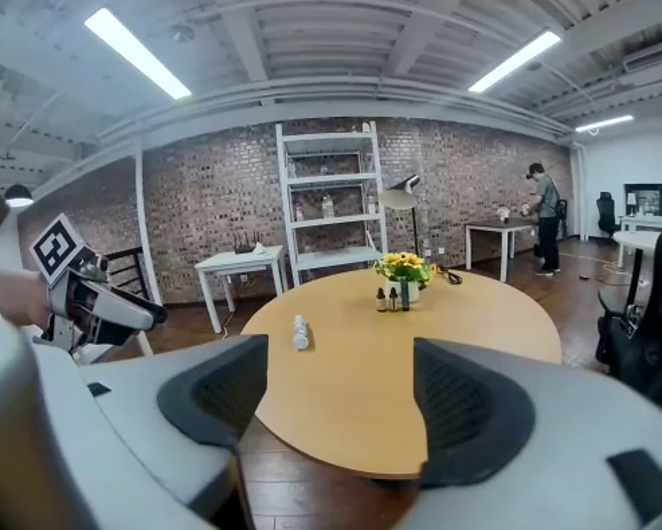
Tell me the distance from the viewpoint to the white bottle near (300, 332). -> 22 in
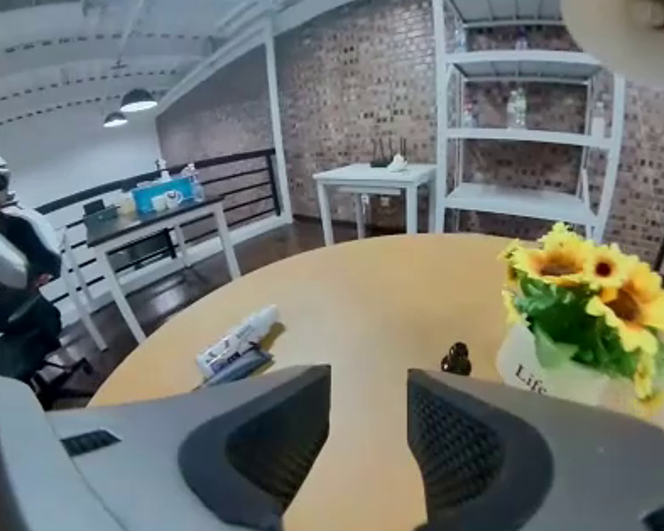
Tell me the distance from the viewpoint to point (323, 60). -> 88 in
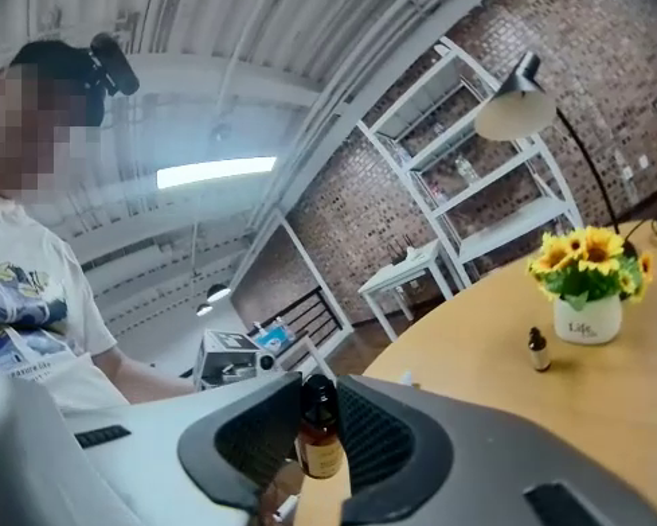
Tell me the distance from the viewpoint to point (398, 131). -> 72 in
